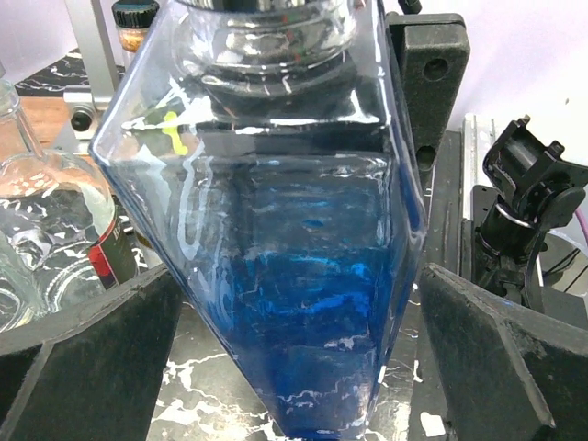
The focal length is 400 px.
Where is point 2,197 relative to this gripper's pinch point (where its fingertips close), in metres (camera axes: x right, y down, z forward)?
(-0.195, -0.035, 0.116)

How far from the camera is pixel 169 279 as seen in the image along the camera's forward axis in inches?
5.32

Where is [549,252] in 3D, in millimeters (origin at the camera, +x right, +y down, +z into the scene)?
(308, 38, 463)

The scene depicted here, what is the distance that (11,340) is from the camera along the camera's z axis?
7.7cm

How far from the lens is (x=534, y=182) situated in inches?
13.68

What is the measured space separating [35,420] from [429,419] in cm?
33.3

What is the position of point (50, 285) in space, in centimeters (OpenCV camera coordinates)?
(-19.8, 5.3, 32.6)

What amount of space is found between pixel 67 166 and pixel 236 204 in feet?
0.888

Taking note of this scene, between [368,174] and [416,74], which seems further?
[416,74]

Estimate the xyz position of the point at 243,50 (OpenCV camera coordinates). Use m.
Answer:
(-0.008, -0.028, 0.065)

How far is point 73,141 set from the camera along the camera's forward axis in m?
0.548

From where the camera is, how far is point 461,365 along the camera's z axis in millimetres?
109

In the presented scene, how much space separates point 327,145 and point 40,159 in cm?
28.0

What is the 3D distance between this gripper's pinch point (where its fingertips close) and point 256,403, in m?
0.223

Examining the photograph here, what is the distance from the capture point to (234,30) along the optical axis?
0.064 meters

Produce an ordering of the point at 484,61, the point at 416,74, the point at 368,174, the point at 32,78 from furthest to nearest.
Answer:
the point at 32,78 > the point at 484,61 > the point at 416,74 > the point at 368,174

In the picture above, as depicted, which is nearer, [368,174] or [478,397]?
[368,174]

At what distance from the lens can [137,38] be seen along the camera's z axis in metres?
0.251

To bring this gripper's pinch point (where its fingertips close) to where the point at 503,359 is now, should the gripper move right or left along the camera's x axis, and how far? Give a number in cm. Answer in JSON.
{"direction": "right", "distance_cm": 4.4}

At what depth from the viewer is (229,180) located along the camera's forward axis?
0.223 ft

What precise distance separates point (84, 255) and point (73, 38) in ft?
2.174

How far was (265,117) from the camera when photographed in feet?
0.206

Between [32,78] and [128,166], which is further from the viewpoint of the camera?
[32,78]

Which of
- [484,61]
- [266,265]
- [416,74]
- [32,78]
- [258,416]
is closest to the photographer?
[266,265]

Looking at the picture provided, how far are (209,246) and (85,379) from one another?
0.040 meters

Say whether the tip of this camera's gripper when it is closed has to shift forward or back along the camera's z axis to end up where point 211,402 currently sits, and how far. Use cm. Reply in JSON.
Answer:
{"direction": "forward", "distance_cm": 17.6}

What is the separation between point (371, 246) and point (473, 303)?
43mm
